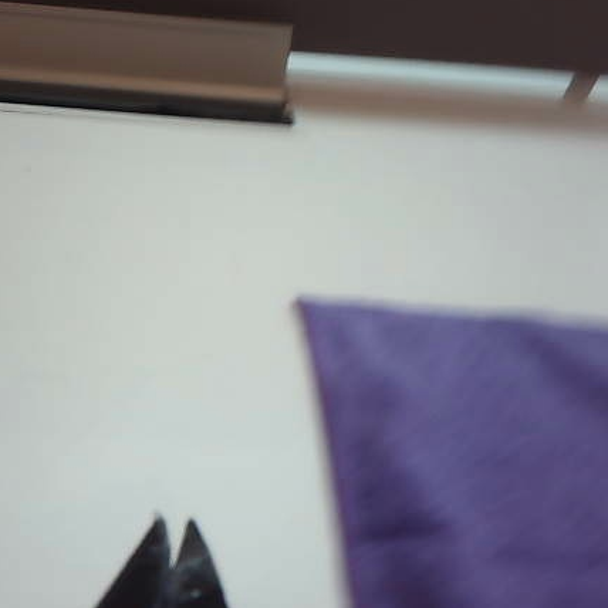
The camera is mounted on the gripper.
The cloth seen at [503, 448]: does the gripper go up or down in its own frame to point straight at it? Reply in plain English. In the tool frame, the vertical direction toward the cloth seen at [503, 448] is down.
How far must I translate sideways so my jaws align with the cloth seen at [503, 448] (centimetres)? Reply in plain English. The off-center distance of the cloth seen at [503, 448] from the gripper centerline is 12 centimetres right.
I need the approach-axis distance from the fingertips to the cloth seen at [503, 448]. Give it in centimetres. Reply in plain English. The approach-axis offset between the TCP and the cloth seen at [503, 448] is 15 centimetres.
